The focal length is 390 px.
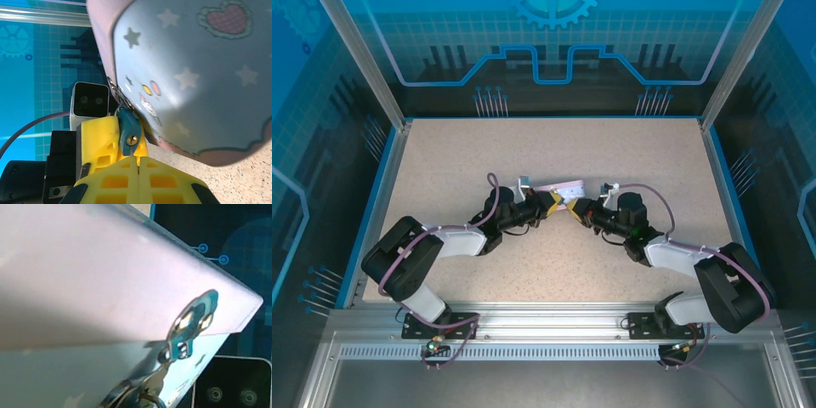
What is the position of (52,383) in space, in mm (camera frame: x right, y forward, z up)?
(-15, 69, -14)

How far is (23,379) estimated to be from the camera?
6.2 cm

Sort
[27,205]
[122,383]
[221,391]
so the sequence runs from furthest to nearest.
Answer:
[221,391]
[122,383]
[27,205]

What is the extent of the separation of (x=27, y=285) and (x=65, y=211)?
11mm

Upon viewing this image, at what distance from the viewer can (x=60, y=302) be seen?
0.199ft

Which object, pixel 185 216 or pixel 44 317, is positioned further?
pixel 185 216

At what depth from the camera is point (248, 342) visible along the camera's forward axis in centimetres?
67.1

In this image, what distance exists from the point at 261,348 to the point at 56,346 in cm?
64.6

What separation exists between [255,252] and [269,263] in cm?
3.1

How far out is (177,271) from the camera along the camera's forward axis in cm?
8.4

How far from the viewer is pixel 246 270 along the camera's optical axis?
686 mm

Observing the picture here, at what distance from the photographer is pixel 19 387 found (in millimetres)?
63

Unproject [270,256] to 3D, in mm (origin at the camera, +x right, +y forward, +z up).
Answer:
(237, 678, 88)

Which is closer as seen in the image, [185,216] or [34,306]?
[34,306]

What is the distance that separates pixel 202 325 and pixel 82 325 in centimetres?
5.3

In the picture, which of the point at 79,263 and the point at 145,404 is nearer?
the point at 79,263

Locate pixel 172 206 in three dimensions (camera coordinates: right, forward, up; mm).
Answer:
(69, 732, 186)

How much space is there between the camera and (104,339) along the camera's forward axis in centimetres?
7.5

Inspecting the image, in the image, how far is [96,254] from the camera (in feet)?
0.20

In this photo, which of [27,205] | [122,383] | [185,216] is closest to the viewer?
[27,205]

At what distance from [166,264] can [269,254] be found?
647mm

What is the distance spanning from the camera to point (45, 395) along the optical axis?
0.07 m
